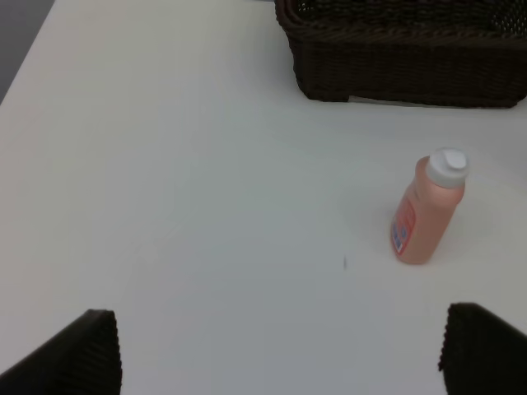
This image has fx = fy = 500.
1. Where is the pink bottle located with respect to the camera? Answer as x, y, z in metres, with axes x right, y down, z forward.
[0.112, -0.002, 0.342]
